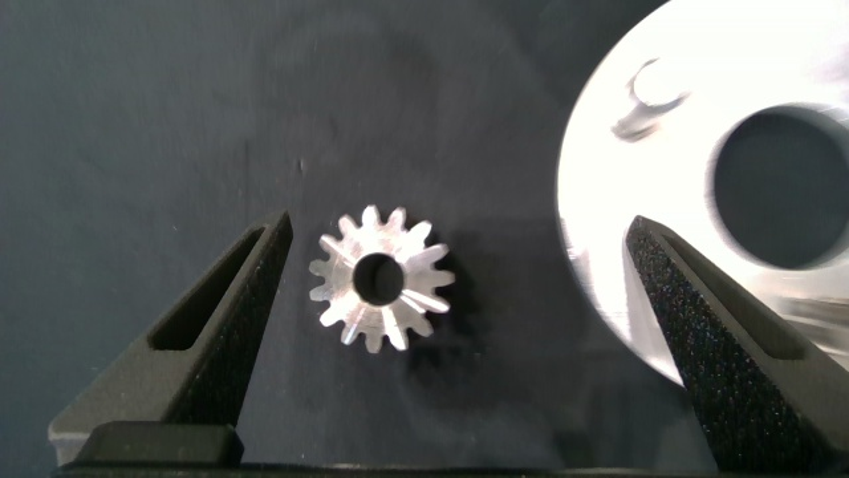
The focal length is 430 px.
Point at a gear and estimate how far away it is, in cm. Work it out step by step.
Pixel: (378, 251)
Opposite edges: (326, 281), (453, 275)
Span in pixels = √((453 − 326)² + (281 − 275)²) = 127 px
Physical span ≈ 3.7 cm
Distance from the camera = focal length × physical span ÷ span in pixels = 430 × 3.7 ÷ 127 = 12.5 cm
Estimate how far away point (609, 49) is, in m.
0.144
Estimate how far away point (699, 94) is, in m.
0.132
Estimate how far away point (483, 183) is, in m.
0.146
